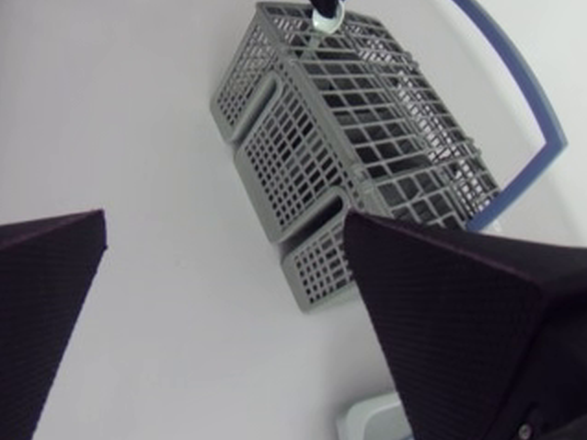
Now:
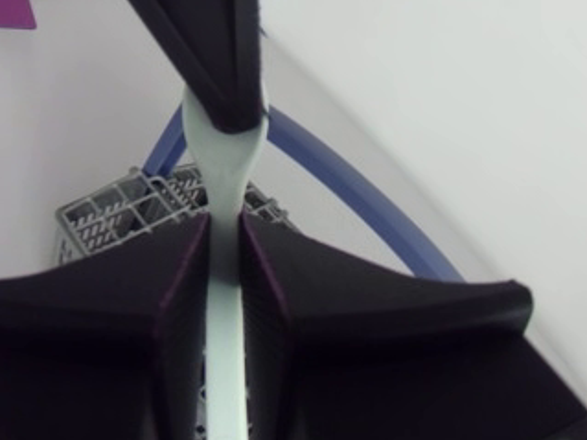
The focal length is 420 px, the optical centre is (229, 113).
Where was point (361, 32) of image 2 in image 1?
out of view
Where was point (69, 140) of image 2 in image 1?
[242, 5]
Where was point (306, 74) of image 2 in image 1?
[444, 20]
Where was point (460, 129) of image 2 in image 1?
[569, 91]
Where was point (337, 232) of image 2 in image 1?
hidden
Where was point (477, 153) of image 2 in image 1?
[580, 117]
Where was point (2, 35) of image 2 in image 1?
out of view
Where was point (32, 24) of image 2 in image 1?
out of view
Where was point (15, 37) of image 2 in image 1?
out of view
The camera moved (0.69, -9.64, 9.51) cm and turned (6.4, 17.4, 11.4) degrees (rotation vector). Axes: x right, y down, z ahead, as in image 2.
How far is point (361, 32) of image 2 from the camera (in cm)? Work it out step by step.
Match in image 1: out of view, so can't triangulate
Estimated depth ≈ 80.6 cm
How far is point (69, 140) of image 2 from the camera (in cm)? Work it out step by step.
Match in image 1: (242, 5)
Lens distortion: too large to triangulate
Estimated depth ≈ 43.4 cm
